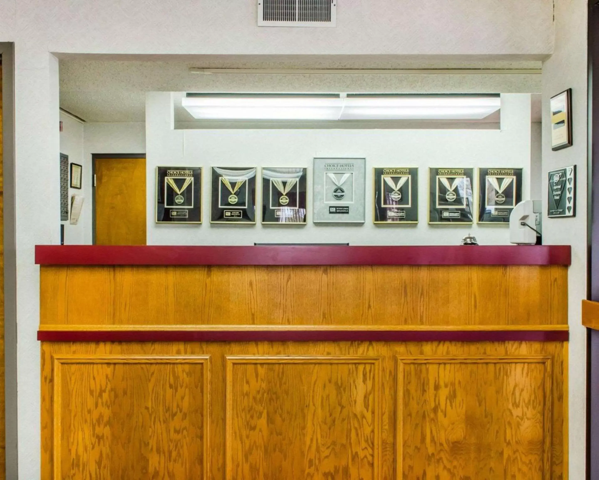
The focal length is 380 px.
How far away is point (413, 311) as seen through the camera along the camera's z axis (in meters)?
1.93

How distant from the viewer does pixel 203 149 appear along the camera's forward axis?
4172 millimetres

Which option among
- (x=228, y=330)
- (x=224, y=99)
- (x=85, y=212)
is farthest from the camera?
(x=85, y=212)

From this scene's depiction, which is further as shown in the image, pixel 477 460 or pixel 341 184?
pixel 341 184

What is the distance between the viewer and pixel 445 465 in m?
1.92

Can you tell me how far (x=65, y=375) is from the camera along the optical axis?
1.91 metres

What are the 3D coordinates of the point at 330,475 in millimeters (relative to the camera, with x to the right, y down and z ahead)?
(156, 1193, 1911)

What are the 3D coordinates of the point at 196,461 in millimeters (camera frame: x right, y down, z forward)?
(-520, 1123, 1905)

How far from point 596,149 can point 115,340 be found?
2.51m

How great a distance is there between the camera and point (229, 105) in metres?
3.79

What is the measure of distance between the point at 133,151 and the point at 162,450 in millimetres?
4252

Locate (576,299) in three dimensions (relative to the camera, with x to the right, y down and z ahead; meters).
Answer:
(1.40, 0.30, 1.90)

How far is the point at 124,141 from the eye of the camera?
5.12 meters

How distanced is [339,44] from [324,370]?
5.74ft

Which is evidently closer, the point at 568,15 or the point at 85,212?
the point at 568,15

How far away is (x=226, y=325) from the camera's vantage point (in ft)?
6.30

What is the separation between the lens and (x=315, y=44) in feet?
6.79

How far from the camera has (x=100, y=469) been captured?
6.21 ft

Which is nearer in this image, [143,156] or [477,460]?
[477,460]

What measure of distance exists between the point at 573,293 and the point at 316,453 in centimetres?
155

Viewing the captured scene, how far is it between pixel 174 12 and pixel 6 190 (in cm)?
129

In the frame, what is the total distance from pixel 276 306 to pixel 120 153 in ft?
13.9

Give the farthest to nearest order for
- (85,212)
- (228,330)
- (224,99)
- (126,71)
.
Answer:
(85,212)
(224,99)
(126,71)
(228,330)
